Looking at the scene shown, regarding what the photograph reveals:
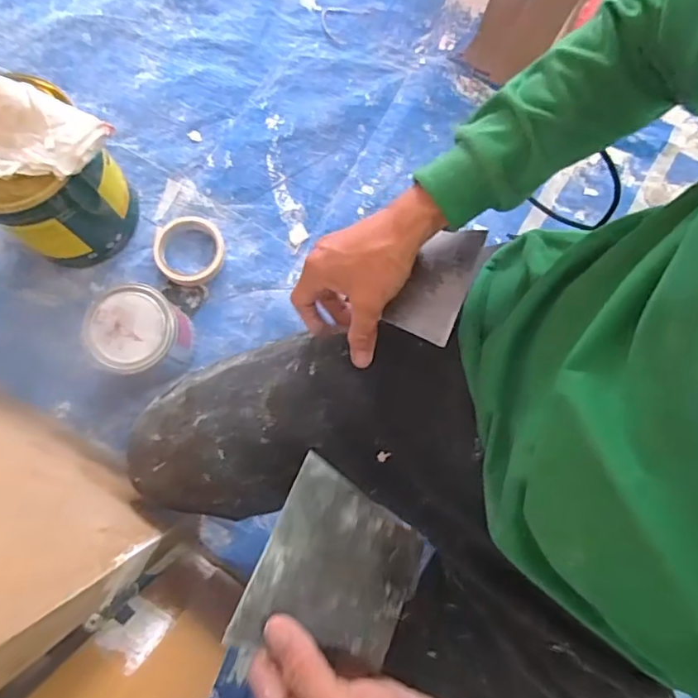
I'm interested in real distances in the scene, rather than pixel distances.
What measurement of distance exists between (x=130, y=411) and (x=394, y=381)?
1.407ft

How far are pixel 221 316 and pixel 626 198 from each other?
60.5cm

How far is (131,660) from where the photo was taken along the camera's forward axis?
1.369 ft

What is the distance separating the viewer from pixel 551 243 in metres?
0.47

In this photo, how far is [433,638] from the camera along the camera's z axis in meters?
0.51

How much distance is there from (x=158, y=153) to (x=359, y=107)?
0.994ft

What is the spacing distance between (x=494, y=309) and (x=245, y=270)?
1.371ft

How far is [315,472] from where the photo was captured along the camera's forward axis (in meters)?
0.34

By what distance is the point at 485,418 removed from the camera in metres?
0.42

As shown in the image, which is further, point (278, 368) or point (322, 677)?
point (278, 368)

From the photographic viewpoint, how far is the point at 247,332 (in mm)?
753

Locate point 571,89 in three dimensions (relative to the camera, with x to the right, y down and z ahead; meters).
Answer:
(0.144, -0.169, 0.359)

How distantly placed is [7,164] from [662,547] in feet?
2.14

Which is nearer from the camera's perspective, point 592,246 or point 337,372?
point 592,246

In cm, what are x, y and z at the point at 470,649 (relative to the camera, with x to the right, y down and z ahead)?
(10.3, 25.4, 48.5)

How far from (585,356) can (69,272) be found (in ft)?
2.24

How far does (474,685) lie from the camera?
47.5 centimetres

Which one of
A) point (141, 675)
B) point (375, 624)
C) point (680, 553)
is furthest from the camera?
point (141, 675)

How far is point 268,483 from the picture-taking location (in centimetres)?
48.1

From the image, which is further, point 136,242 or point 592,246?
point 136,242

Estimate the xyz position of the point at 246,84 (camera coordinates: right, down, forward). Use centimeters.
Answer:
(-15.5, -39.6, 81.1)

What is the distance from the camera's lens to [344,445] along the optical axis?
0.47m

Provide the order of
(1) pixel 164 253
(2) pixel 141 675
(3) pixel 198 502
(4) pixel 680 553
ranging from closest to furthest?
1. (4) pixel 680 553
2. (2) pixel 141 675
3. (3) pixel 198 502
4. (1) pixel 164 253
